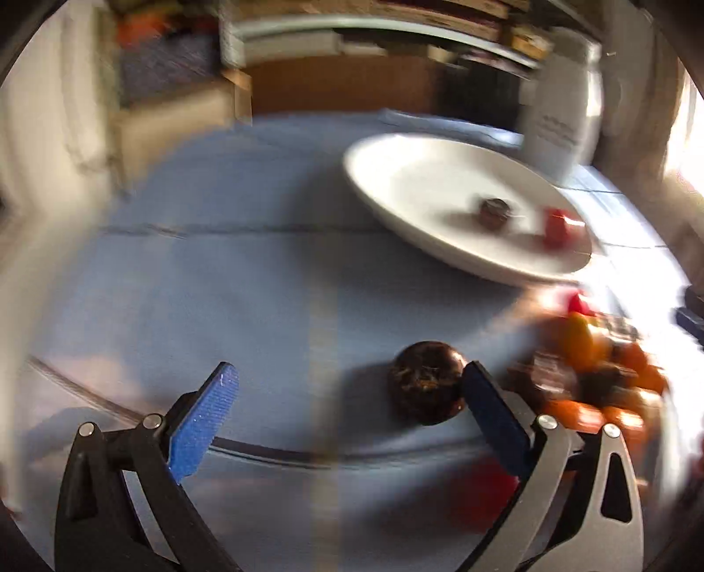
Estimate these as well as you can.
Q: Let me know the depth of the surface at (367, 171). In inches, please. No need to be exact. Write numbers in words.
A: nine inches
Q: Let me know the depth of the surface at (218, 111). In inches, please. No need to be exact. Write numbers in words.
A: thirty-one inches
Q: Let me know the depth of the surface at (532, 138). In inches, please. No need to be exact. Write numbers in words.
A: thirteen inches
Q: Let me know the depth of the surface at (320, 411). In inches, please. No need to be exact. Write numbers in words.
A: five inches
